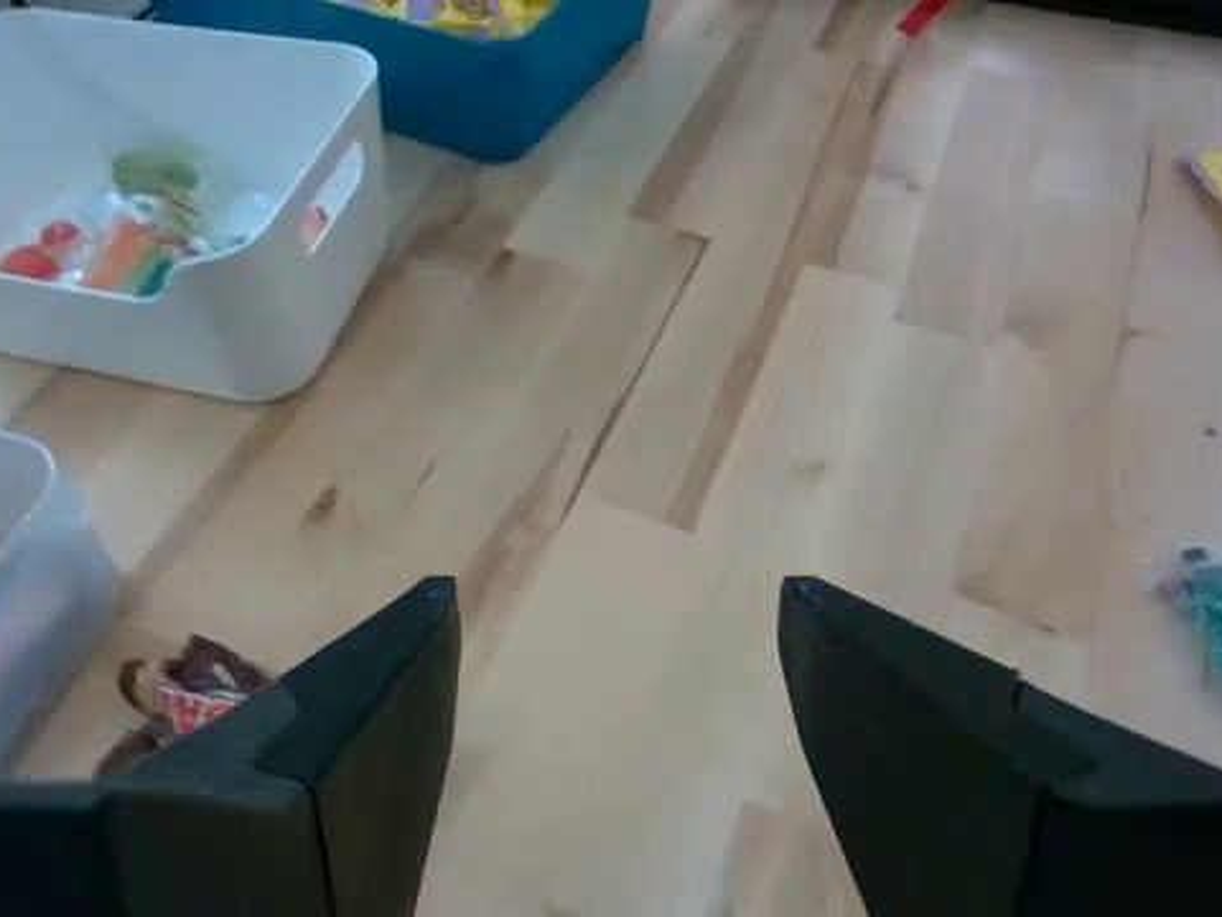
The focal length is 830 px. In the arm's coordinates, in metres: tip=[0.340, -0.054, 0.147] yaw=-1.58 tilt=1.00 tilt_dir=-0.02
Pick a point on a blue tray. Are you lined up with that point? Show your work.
Blue tray: at (474, 92)
Spot straight below the gripper: (576, 864)
Gap right in the picture ≈ -0.045 m
Gap up in the picture ≈ 0.326 m
Picture right, in the arm's axes = (cos(yaw), sin(yaw)) = (cos(-1.58), sin(-1.58)) = (-0.009, -1.000)
Picture up, in the arm's axes = (-sin(yaw), cos(yaw)) = (1.000, -0.009)
Move = gap right × picture right + gap up × picture up = -0.045 × (-0.009, -1.000) + 0.326 × (1.000, -0.009) = (0.326, 0.042) m
Goal = tip + move = (0.340, -0.054) + (0.326, 0.042) = (0.666, -0.012) m
Length of the move = √(0.326² + 0.042²) = 0.329 m
Lined up (within 0.02 m)? 0.329 ≥ 0.02, so no
